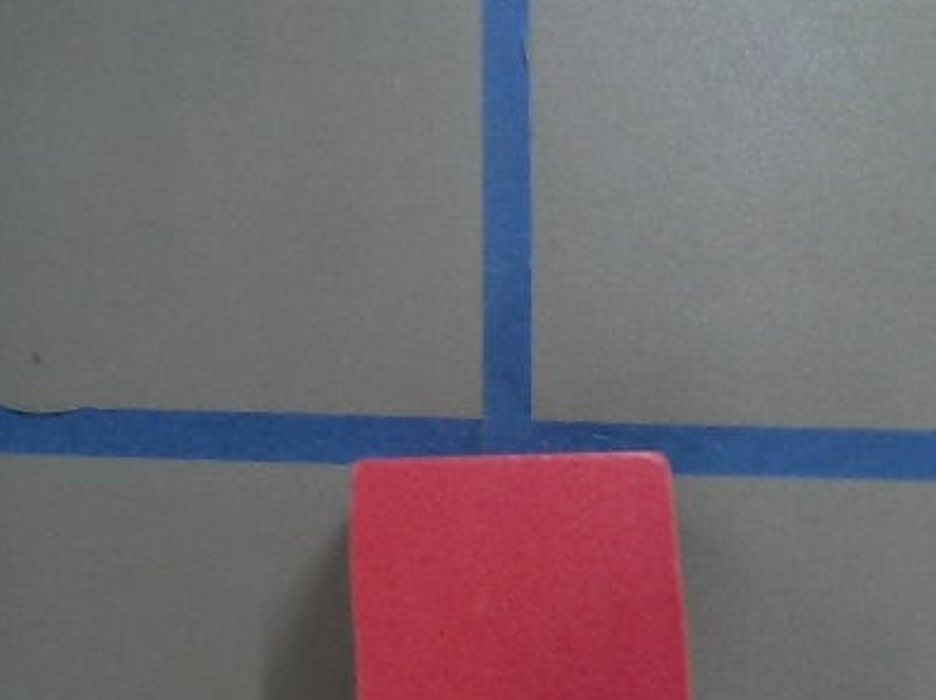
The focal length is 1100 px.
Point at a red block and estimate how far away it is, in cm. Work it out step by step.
Pixel: (520, 644)
Endpoints: (356, 631), (682, 618)
Apparent size = sqrt((682 - 356)**2 + (631 - 618)**2) = 326 px
Actual size ~ 5.0 cm
Depth = focal length * actual size / apparent size = 1100 * 5.0 / 326 = 16.9 cm
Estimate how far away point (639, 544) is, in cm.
16.9
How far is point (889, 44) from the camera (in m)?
0.229
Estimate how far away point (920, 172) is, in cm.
22.4
